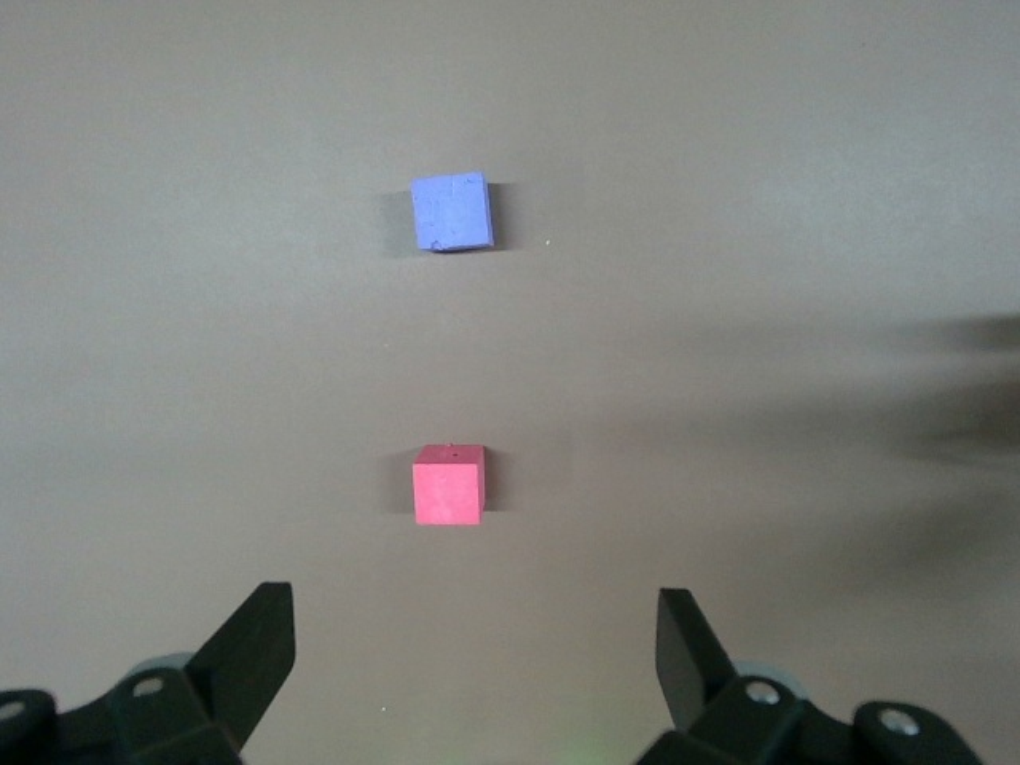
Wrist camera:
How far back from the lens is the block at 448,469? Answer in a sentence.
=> As far as I can tell, the block at 448,469 is 22.2 inches from the camera.
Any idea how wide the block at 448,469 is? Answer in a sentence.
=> Edge to edge, the block at 448,469 spans 2.5 inches.
